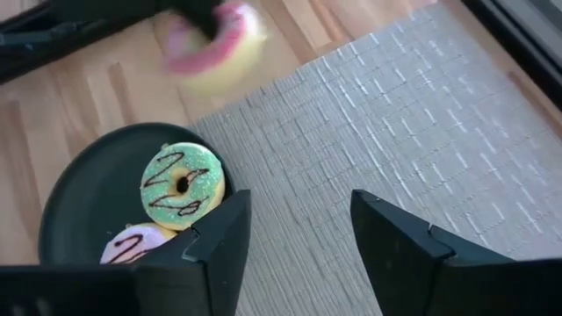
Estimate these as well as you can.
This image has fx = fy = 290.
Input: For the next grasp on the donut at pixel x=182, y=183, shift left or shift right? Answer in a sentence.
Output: Aligning the TCP with the donut at pixel x=182, y=183 requires a shift to the left.
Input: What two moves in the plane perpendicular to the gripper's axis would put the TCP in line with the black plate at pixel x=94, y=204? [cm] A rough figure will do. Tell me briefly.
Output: The gripper should go 20 centimetres left and 9 centimetres down.
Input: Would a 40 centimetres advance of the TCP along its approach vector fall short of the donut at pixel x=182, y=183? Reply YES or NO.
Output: NO
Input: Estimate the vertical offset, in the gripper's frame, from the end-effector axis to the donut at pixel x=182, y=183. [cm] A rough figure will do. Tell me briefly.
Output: Move the gripper 7 centimetres down.
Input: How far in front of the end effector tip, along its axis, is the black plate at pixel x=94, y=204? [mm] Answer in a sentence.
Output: The black plate at pixel x=94, y=204 lies ahead of the gripper tips, along the gripper axis, by 163 millimetres.
